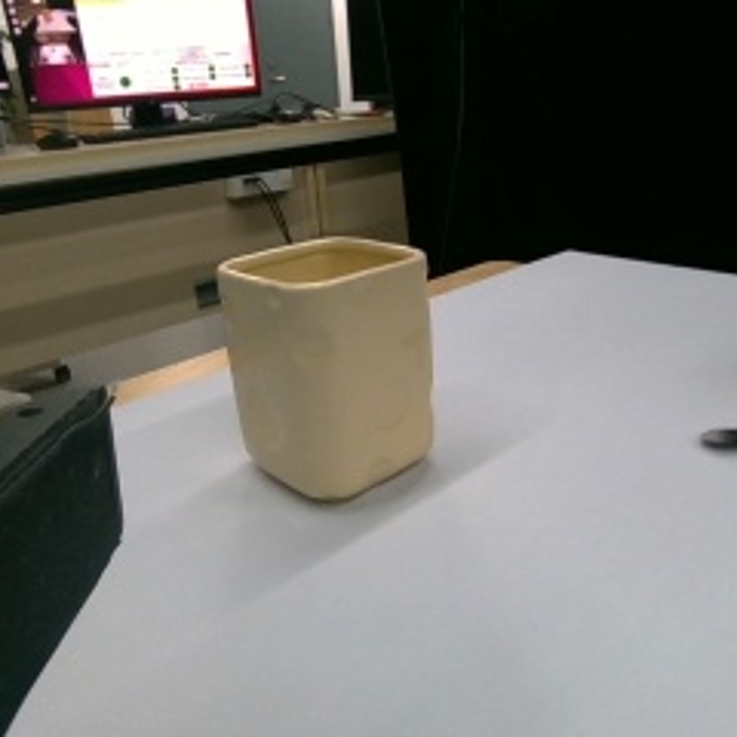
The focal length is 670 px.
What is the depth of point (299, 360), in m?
0.286
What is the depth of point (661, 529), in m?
0.281
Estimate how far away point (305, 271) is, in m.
0.355
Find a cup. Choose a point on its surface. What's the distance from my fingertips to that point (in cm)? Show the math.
Where the fingertips would meet: pixel (420, 412), depth ≈ 11.4 cm
Cup: pixel (323, 299), depth ≈ 27.4 cm
Forward = object depth - fingertip depth = 27.4 - 11.4 = 16.0 cm
Right of the fingertips ≈ -2.6 cm
Down from the fingertips ≈ -3.6 cm
Straight-line distance = √(forward² + right² + down²) = √(16.0² + (-2.6)² + (-3.6)²) = 16.6 cm
